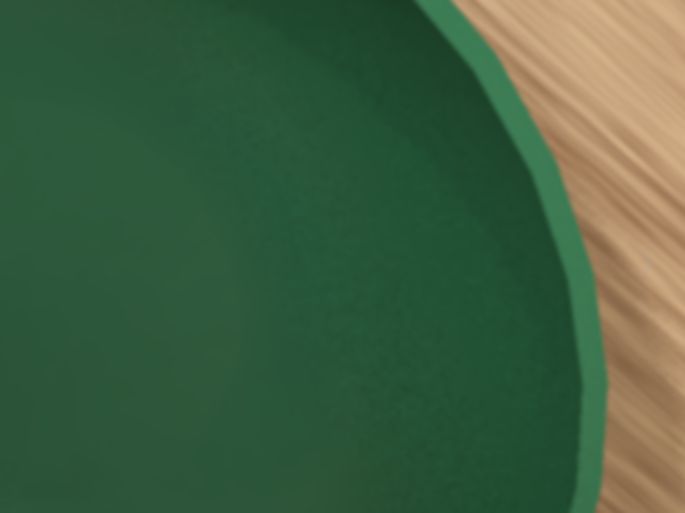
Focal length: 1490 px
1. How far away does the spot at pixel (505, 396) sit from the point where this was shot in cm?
19.6 centimeters
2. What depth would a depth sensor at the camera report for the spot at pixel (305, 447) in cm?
22.1 centimeters
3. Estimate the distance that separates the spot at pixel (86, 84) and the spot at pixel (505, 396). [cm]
7.1 centimeters
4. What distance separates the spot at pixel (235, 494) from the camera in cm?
22.6 centimeters
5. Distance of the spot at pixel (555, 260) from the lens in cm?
17.3 centimeters
